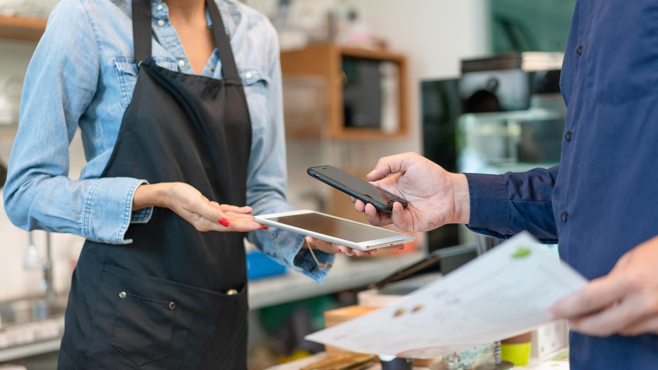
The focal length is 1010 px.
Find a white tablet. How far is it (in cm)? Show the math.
Pixel: (334, 229)
Opposite edges: (255, 216), (415, 238)
Apparent span = √((415 − 255)² + (238 − 216)²) = 162 px
True span ≈ 24.0 cm
Distance from the camera = focal length × true span ÷ apparent span = 1010 × 24.0 ÷ 162 = 149.6 cm
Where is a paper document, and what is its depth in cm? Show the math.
Pixel: (464, 306)
Opposite edges: (308, 339), (574, 270)
Apparent span = √((574 − 308)² + (339 − 270)²) = 275 px
True span ≈ 28.9 cm
Distance from the camera = focal length × true span ÷ apparent span = 1010 × 28.9 ÷ 275 = 106.1 cm
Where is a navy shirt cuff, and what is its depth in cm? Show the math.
Pixel: (488, 204)
Opposite edges: (482, 174), (494, 234)
Apparent span = √((494 − 482)² + (234 − 174)²) = 61 px
True span ≈ 8.6 cm
Distance from the camera = focal length × true span ÷ apparent span = 1010 × 8.6 ÷ 61 = 142.4 cm
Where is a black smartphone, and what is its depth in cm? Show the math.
Pixel: (356, 187)
Opposite edges: (308, 168), (406, 206)
Apparent span = √((406 − 308)² + (206 − 168)²) = 105 px
True span ≈ 15.2 cm
Distance from the camera = focal length × true span ÷ apparent span = 1010 × 15.2 ÷ 105 = 146.2 cm
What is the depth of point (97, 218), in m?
1.479
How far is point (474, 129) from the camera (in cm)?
230.5
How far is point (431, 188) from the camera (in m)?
1.450
